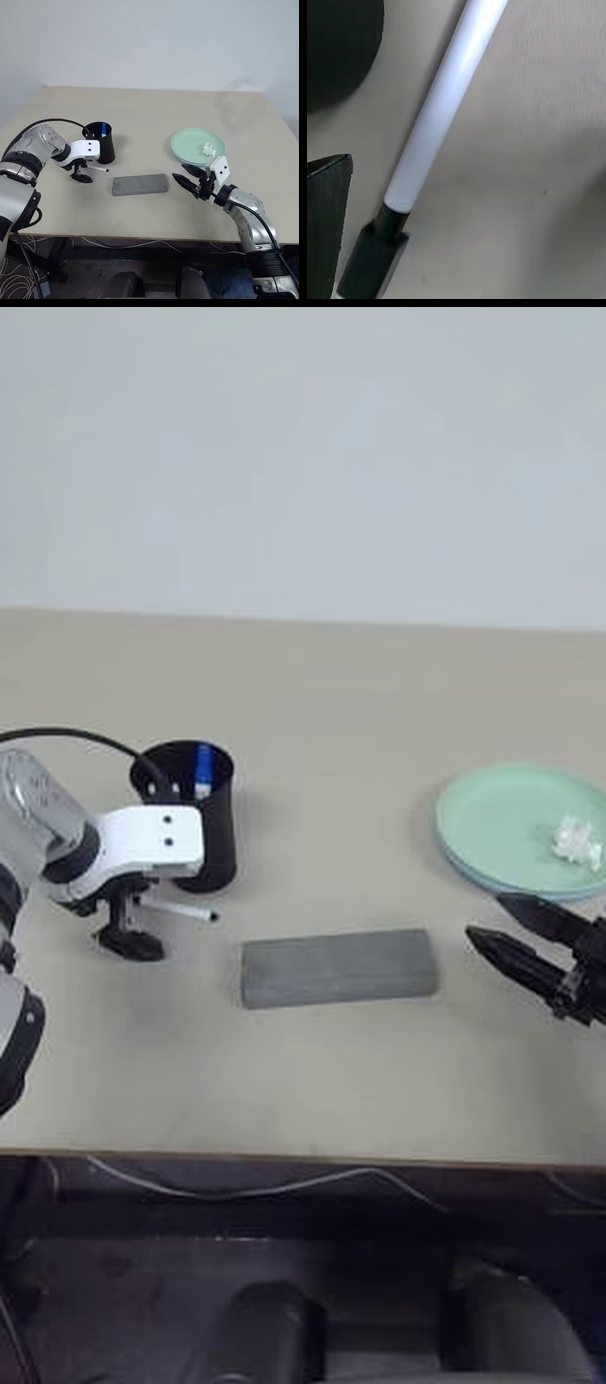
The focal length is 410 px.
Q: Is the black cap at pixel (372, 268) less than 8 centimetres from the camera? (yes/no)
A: no
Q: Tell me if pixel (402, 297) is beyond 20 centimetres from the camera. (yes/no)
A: no
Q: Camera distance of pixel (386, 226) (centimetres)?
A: 11.9 centimetres
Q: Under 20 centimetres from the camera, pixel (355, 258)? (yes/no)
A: yes
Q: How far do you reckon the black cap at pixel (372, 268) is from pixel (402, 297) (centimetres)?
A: 1.4 centimetres
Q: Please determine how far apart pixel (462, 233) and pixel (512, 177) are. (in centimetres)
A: 2.2 centimetres
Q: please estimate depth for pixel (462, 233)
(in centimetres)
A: 11.8 centimetres
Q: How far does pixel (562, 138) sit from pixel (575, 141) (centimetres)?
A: 0.3 centimetres
